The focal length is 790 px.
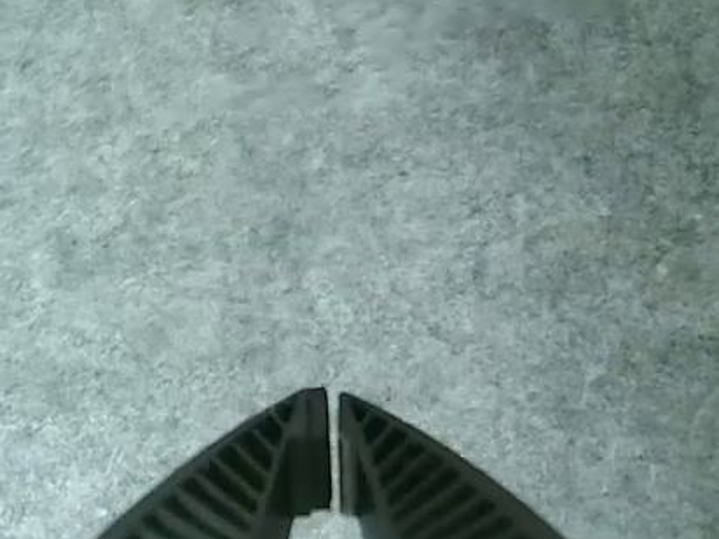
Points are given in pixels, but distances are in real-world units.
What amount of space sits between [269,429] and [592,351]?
154 millimetres

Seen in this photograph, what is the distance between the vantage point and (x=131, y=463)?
26.9 cm

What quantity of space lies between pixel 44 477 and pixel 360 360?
0.117 m

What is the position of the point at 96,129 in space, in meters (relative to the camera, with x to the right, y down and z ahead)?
(-0.085, -0.045, 0.258)

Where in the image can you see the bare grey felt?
[517, 119]

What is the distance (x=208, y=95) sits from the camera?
0.252m

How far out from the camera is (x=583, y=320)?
24.9cm

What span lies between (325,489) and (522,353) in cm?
14.1

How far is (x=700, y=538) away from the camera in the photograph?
253 mm

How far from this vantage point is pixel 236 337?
26.1 centimetres

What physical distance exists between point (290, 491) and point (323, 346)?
140 millimetres

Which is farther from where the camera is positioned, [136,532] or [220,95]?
[220,95]

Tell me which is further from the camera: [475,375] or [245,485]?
[475,375]

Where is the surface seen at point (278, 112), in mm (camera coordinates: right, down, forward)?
(-26, -50, 251)

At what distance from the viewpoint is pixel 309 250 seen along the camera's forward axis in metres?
0.255

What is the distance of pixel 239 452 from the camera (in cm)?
11.4

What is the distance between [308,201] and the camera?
0.253 meters
